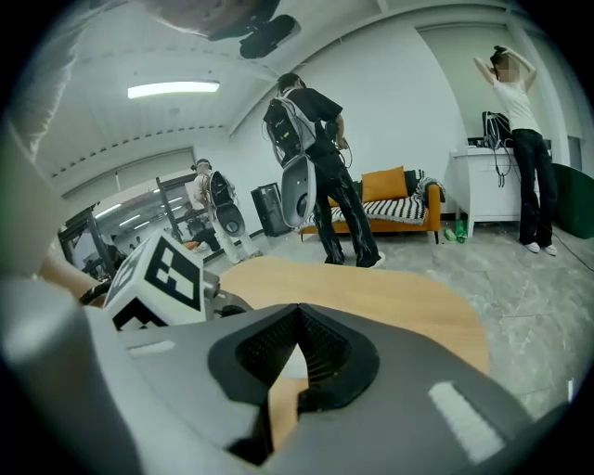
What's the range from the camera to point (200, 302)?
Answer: In this image, the depth of point (200, 302) is roughly 0.10 metres.
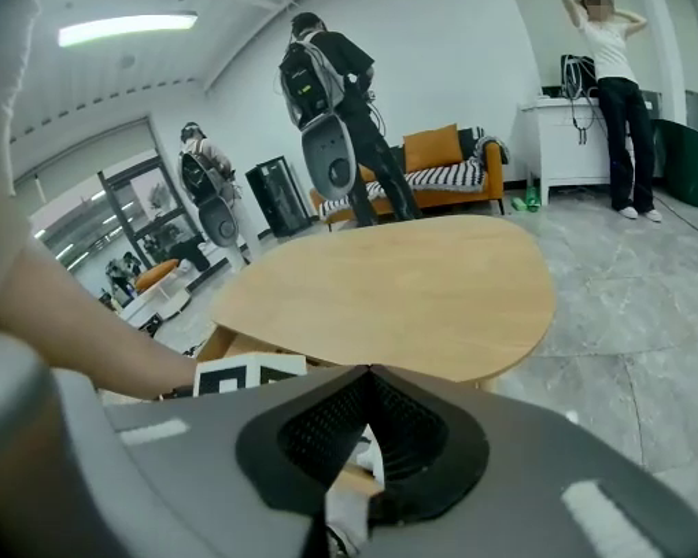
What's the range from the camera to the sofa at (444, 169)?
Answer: In this image, the depth of the sofa at (444, 169) is roughly 1.39 metres.
